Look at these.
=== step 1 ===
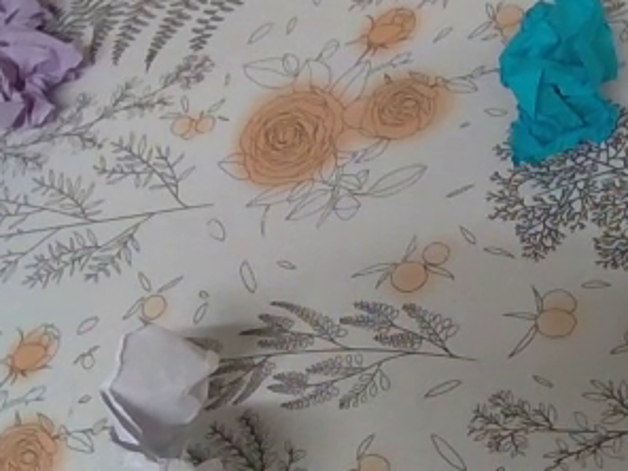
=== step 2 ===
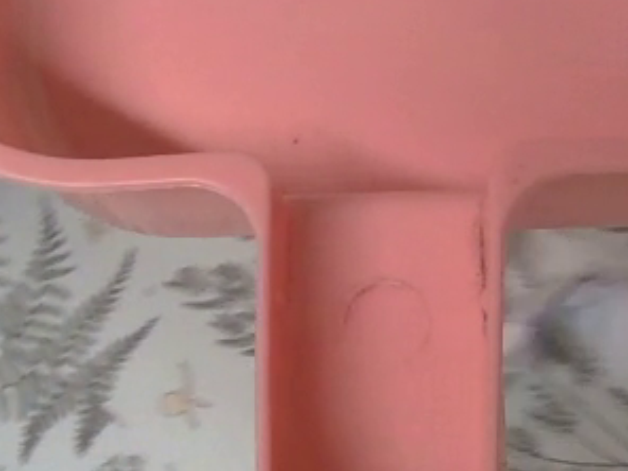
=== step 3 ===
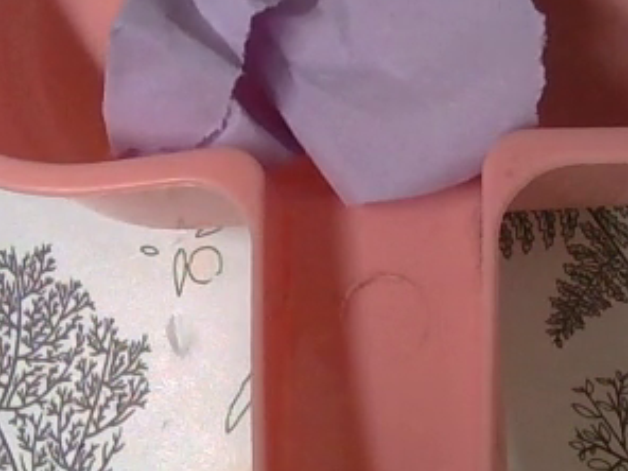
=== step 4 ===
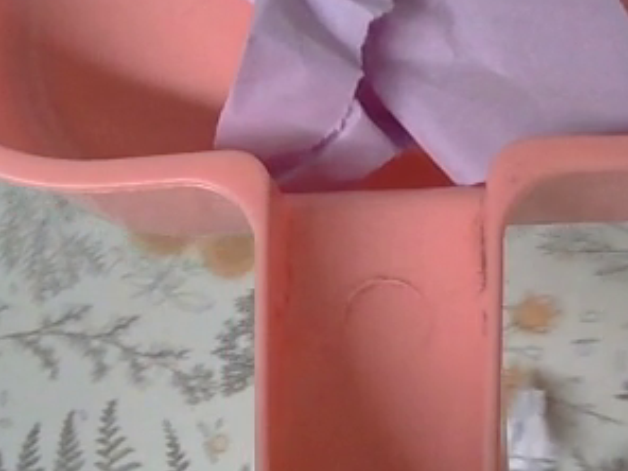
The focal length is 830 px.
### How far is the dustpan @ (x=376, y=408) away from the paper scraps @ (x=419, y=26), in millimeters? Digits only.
52

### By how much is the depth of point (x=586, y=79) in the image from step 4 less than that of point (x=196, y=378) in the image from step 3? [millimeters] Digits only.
31

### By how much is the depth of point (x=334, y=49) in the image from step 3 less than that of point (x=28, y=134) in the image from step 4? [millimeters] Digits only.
23

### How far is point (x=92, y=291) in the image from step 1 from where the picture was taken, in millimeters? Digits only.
299

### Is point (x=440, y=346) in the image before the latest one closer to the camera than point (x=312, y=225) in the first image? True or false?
True

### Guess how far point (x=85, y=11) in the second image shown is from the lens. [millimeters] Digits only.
134

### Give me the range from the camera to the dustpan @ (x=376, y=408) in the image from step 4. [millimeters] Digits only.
86

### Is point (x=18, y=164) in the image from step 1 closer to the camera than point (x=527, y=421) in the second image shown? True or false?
False

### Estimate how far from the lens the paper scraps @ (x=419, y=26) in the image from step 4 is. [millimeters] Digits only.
110

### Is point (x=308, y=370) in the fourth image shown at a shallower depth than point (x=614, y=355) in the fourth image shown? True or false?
True

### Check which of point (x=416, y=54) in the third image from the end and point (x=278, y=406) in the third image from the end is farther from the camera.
point (x=416, y=54) in the third image from the end

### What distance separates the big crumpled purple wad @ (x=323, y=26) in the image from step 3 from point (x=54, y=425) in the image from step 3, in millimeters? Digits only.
80

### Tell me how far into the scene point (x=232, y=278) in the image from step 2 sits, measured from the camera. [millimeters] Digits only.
287

